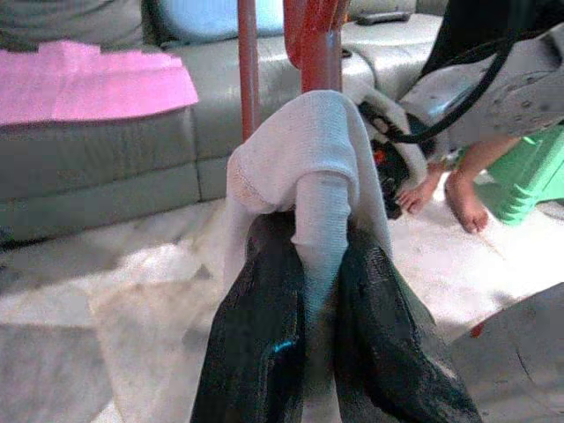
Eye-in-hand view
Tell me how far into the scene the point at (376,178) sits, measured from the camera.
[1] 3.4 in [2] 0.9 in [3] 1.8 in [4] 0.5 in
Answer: [1]
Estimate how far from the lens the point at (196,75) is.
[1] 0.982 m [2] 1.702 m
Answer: [1]
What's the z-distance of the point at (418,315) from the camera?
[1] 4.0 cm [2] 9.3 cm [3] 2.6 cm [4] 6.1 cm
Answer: [4]
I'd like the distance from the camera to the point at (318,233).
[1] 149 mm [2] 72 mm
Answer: [2]
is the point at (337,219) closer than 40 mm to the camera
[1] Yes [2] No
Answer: [2]
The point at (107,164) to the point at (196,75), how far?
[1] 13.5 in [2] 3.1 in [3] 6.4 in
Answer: [1]
